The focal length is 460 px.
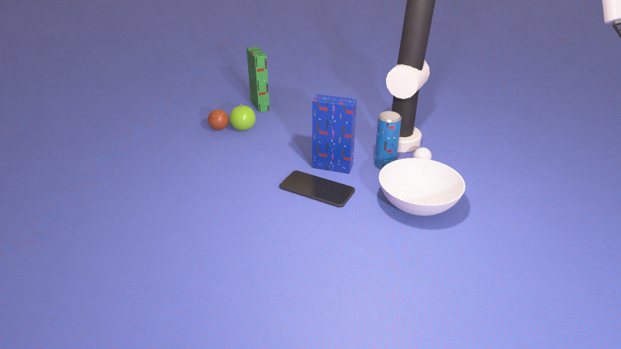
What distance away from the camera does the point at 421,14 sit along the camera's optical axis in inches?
39.13

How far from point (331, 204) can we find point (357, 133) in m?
0.337

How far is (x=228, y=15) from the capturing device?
2291mm

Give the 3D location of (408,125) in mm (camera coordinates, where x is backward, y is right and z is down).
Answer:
(-1149, 246, -123)

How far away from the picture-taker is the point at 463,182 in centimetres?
95.0

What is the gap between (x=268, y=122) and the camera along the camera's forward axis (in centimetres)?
131.4

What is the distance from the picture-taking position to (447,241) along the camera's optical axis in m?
0.889

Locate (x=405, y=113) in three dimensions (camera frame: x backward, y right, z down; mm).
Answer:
(-1128, 233, -151)

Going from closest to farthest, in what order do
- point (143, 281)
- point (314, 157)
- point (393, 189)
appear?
point (143, 281) → point (393, 189) → point (314, 157)

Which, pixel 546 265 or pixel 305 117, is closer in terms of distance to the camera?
pixel 546 265

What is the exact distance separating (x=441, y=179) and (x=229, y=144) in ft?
1.796

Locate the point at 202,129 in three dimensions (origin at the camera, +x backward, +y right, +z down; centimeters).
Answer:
(-127.9, -30.3, -12.7)

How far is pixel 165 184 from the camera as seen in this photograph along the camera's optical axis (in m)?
1.053

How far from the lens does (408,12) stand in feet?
3.302

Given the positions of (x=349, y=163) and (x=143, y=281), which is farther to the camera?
(x=349, y=163)

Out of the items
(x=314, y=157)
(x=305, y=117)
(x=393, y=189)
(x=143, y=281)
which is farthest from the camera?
(x=305, y=117)

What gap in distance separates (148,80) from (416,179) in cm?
102.2

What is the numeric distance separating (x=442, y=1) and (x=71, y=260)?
232.8 centimetres

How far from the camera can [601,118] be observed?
1.331m

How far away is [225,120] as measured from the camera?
1.248 meters

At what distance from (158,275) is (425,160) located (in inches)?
23.93

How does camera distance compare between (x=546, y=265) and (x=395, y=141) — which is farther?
(x=395, y=141)

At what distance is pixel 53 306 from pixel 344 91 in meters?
1.040
